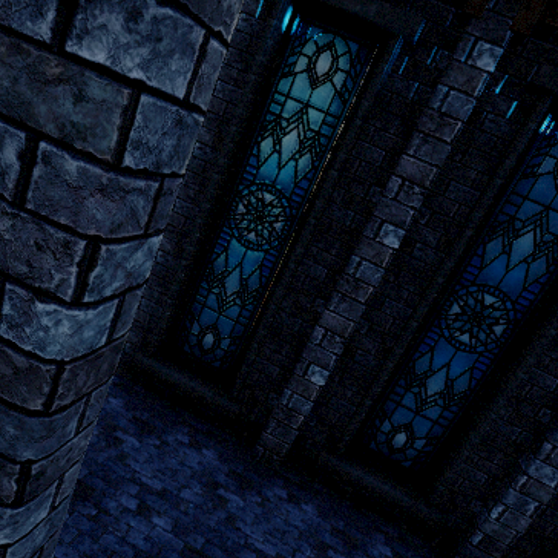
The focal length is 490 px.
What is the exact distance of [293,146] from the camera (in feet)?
20.9

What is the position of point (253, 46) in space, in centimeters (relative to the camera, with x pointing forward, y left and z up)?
(606, 33, 268)

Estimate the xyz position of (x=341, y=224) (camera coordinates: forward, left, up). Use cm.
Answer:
(618, -73, 63)

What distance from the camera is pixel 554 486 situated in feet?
19.3

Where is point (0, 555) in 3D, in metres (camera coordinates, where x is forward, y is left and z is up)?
(1.63, 1.03, -1.02)

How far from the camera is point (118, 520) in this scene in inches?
186

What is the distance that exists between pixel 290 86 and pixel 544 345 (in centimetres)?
426

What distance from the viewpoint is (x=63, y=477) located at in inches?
71.6

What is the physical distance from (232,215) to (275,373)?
2.22 m

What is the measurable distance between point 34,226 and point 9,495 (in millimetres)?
952

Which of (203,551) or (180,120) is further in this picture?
(203,551)

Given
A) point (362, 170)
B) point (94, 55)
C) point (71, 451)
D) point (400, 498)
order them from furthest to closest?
point (400, 498) → point (362, 170) → point (71, 451) → point (94, 55)

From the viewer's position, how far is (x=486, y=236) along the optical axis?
20.0ft

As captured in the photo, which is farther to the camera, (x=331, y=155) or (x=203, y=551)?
(x=331, y=155)

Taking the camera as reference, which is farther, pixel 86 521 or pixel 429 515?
pixel 429 515

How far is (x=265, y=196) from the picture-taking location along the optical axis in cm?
656

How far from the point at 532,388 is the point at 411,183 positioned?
113 inches

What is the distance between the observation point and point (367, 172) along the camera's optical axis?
19.8 ft

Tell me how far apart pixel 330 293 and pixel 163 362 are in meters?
2.63

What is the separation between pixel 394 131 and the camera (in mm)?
5892

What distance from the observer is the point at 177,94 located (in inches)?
54.4

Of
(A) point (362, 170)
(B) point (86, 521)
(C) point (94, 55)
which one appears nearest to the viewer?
(C) point (94, 55)

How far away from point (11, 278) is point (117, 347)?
49 centimetres
